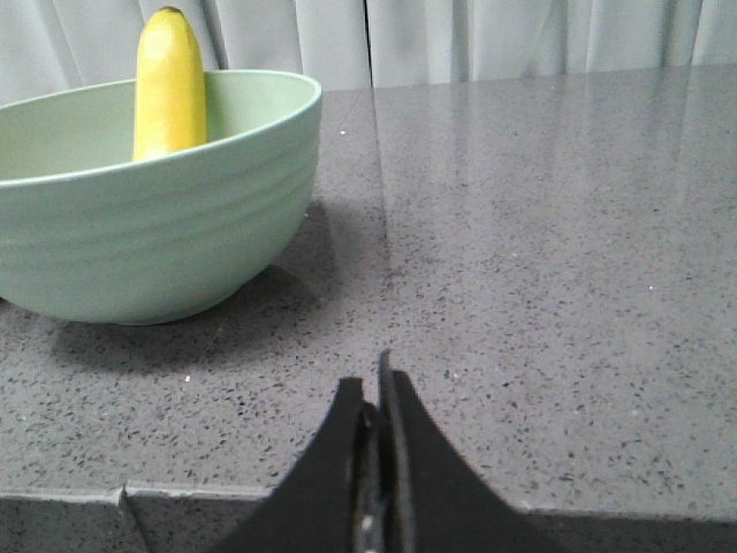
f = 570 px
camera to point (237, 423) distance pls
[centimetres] Approx. 22 centimetres.
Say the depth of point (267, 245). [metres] Approx. 0.27 metres.
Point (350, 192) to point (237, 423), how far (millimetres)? Approx. 238 millimetres.
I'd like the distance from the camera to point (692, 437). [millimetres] Approx. 196 millimetres.
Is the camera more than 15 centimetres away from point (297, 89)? Yes.
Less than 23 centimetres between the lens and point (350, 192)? No.
